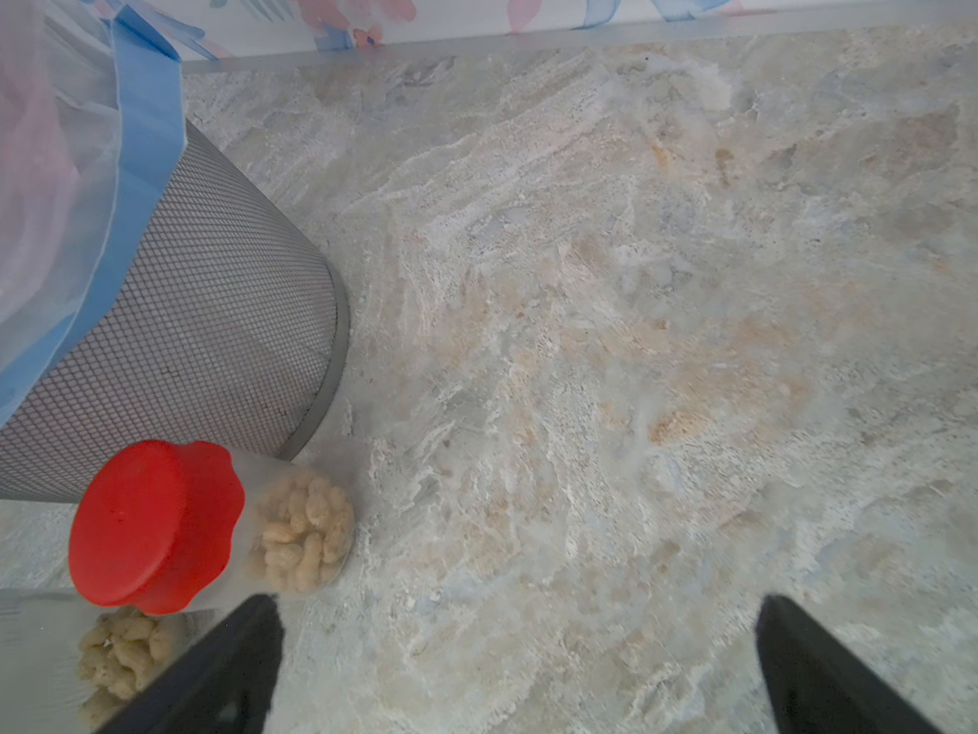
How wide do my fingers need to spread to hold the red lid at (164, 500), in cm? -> About 6.9 centimeters, judging by the image.
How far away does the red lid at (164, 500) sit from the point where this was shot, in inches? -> 8.6 inches.
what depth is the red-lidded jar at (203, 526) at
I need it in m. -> I'd say 0.222 meters.
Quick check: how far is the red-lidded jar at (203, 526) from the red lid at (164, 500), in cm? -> approx 1.9 centimeters
